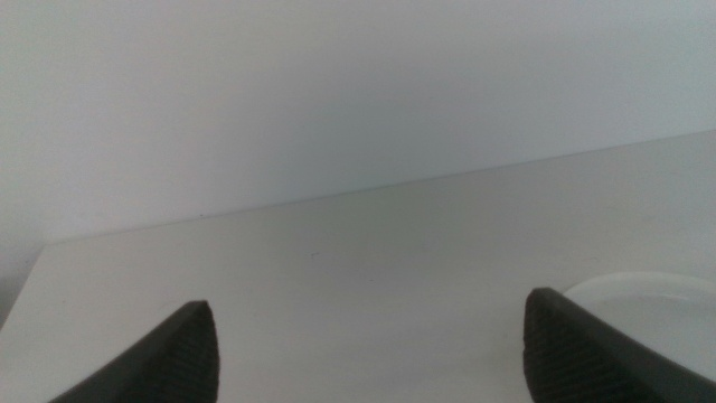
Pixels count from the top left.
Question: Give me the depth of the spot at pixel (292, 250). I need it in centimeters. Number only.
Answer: 55

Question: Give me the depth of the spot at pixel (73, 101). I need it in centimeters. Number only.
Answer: 54

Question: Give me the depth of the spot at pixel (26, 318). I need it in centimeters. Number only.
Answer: 47

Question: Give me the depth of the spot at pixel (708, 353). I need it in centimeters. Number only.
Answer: 40

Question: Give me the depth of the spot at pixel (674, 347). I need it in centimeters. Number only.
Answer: 41

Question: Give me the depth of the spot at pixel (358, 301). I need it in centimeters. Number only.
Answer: 47

